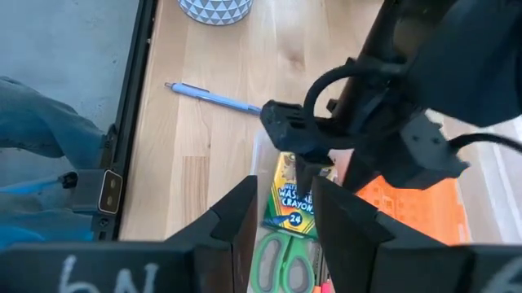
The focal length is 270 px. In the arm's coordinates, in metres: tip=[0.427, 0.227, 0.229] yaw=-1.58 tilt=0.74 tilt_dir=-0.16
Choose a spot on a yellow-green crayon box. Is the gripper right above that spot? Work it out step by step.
Yellow-green crayon box: pixel (289, 212)
Going straight down, the gripper lands at: (244, 231)
Offset right in the image ≈ 0.048 m
Offset up in the image ≈ 0.019 m
Image right, in the arm's axes = (cos(yaw), sin(yaw)) = (cos(-1.58), sin(-1.58)) = (-0.009, -1.000)
Image up, in the arm's axes = (-sin(yaw), cos(yaw)) = (1.000, -0.009)
Move = offset right × image right + offset up × image up = 0.048 × (-0.009, -1.000) + 0.019 × (1.000, -0.009) = (0.019, -0.048) m
Target = tip + move = (0.427, 0.227) + (0.019, -0.048) = (0.446, 0.179) m
Length of the move = √(0.019² + (-0.048)²) = 0.052 m
Lined up (within 0.02 m)? 0.052 ≥ 0.02, so no
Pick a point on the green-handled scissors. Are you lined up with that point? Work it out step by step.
Green-handled scissors: pixel (290, 256)
Going straight down, the gripper lands at: (244, 231)
Offset right in the image ≈ 0.055 m
Offset up in the image ≈ -0.029 m
Image right, in the arm's axes = (cos(yaw), sin(yaw)) = (cos(-1.58), sin(-1.58)) = (-0.009, -1.000)
Image up, in the arm's axes = (-sin(yaw), cos(yaw)) = (1.000, -0.009)
Move = offset right × image right + offset up × image up = 0.055 × (-0.009, -1.000) + (-0.029) × (1.000, -0.009) = (-0.029, -0.055) m
Target = tip + move = (0.427, 0.227) + (-0.029, -0.055) = (0.398, 0.172) m
Length of the move = √((-0.029)² + (-0.055)²) = 0.062 m
Lined up (within 0.02 m)? 0.062 ≥ 0.02, so no
